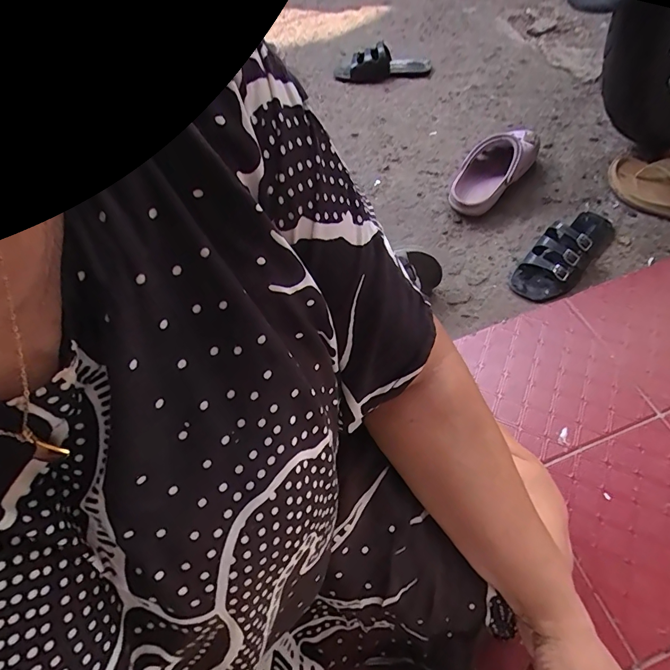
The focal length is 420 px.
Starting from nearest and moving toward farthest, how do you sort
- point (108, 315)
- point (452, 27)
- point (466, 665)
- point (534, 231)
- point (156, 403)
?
1. point (108, 315)
2. point (156, 403)
3. point (466, 665)
4. point (534, 231)
5. point (452, 27)

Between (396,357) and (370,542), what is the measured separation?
6.30 inches

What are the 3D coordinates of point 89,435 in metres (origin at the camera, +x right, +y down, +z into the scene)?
(-0.109, 0.045, 0.185)

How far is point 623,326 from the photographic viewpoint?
1.961 ft

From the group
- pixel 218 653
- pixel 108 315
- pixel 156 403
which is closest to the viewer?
pixel 108 315

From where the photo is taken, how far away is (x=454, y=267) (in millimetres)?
708

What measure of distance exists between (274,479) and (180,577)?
0.06 meters

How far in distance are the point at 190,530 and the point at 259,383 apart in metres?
0.07

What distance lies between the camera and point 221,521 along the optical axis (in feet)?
0.64

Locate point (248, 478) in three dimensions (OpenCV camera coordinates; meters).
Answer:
(-0.041, 0.069, 0.198)

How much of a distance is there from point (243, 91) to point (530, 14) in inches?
45.80

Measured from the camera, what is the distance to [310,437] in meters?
0.22

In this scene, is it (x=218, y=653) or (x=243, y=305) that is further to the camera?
(x=218, y=653)

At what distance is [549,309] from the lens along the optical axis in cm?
63.4

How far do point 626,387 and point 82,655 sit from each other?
623mm

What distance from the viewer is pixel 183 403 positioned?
0.19 metres

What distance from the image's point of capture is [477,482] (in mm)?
305

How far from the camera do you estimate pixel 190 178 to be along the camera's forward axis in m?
0.17

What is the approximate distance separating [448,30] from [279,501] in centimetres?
118.3

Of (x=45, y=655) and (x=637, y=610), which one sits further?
(x=637, y=610)

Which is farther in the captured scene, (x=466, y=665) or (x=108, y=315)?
(x=466, y=665)

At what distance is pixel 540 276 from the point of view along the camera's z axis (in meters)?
0.67

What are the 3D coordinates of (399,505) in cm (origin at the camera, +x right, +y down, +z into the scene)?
(5.3, 13.9, 34.0)
